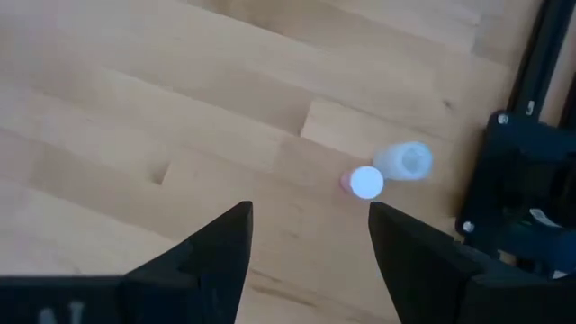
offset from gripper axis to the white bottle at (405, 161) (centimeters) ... right 8.4, down 2.8
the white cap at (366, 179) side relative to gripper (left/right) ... right
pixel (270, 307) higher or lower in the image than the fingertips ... lower
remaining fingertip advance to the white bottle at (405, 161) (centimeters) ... 12.4
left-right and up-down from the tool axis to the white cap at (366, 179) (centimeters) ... right 5.2, down 4.0
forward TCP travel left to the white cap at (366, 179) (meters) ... 0.118
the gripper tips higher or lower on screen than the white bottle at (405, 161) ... lower
